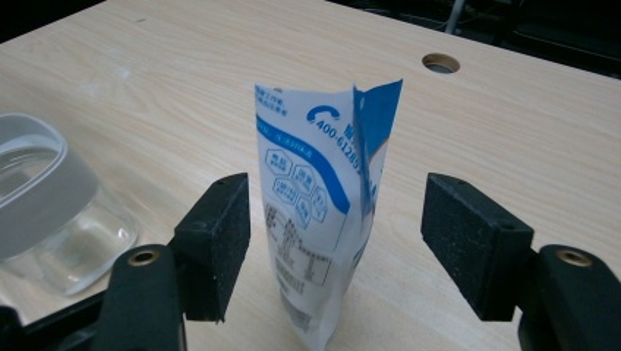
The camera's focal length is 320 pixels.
Prompt: How far off is point [157, 29] from whoever took this picture?
Response: 0.478 m

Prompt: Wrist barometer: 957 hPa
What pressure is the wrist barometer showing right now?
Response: The wrist barometer reads 957 hPa.

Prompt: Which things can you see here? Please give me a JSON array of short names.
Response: ["white and blue packet", "clear container", "black gripper fingers", "wooden table", "round hole in the tabletop"]

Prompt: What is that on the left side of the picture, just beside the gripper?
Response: A clear, rounded container

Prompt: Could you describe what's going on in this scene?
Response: A robot gripper with two black fingers is open around a white and blue packet standing on a light wood-grain table. A clear container sits off to the left, and the tabletop has a round hole near its far edge. The area beyond the table is dark.

